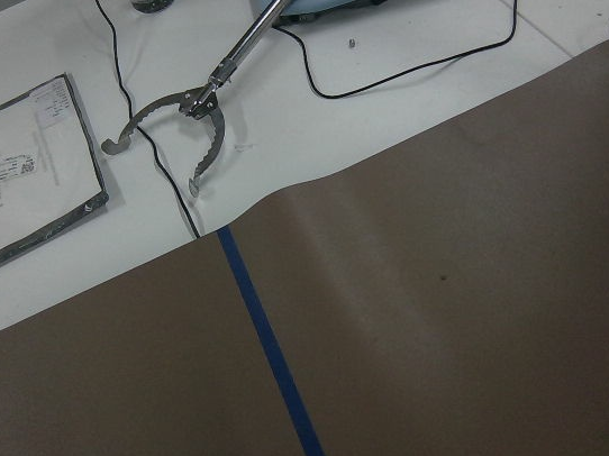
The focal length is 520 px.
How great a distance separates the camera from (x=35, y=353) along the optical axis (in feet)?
1.22

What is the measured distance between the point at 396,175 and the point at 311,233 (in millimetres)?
78

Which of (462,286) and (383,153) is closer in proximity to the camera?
(462,286)

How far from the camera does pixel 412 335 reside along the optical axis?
326 millimetres

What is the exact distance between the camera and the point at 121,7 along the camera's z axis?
2.566ft

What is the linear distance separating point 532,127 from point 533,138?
1.1 cm

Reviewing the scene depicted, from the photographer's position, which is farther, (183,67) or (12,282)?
(183,67)

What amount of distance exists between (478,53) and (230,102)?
0.29 meters

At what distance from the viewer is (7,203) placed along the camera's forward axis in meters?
0.60

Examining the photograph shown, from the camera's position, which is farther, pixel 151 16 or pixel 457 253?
pixel 151 16

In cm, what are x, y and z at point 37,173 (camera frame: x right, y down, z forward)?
(-31.8, -6.5, 61.9)

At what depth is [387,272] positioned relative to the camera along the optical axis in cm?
35.2

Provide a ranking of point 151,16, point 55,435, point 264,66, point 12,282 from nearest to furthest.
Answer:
1. point 55,435
2. point 12,282
3. point 264,66
4. point 151,16

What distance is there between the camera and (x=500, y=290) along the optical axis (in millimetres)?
331

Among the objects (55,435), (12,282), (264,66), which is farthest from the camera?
(264,66)

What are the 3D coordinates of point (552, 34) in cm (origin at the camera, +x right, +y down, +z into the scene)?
(28.0, -21.9, 58.8)

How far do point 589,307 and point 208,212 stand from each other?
1.178 ft

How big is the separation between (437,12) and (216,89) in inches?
11.36

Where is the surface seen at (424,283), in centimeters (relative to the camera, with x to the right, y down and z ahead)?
(7.8, 3.6, 34.2)

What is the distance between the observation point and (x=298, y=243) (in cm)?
37.7

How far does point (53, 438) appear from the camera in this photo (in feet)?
1.10

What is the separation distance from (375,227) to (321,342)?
0.09 metres

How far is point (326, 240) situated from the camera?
14.69 inches
